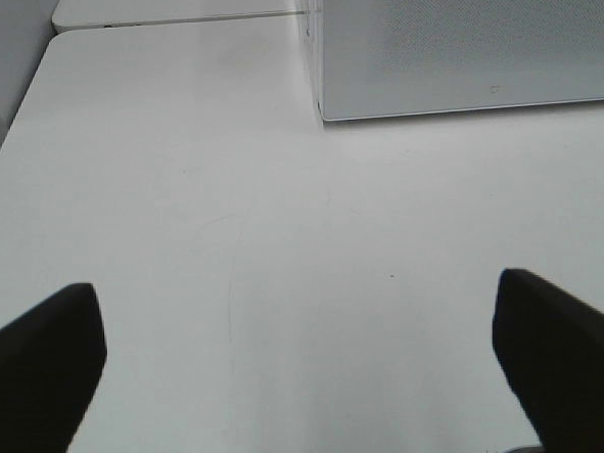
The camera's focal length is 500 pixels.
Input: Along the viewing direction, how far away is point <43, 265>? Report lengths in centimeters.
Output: Roughly 44.9 centimeters.
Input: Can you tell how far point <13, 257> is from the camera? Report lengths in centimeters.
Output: About 45.5 centimeters from the camera.
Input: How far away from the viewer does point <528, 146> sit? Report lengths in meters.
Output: Depth: 0.518 meters.
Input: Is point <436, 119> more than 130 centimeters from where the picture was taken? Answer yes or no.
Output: no
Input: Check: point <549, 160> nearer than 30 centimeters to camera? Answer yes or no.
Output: no
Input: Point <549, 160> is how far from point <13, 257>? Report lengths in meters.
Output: Roughly 0.515 meters in a straight line.
